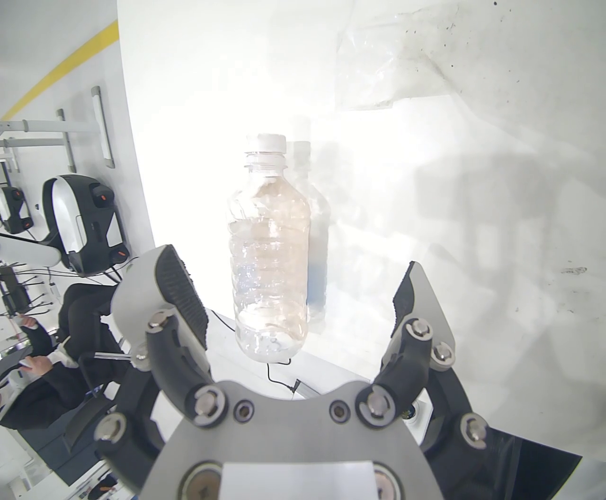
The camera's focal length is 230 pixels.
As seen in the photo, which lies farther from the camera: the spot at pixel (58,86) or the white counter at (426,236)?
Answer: It would be the spot at pixel (58,86).
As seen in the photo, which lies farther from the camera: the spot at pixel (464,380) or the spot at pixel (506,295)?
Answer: It would be the spot at pixel (464,380).
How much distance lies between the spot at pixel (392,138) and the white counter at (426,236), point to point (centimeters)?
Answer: Estimated: 7.0 cm.
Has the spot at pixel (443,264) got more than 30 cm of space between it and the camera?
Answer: no
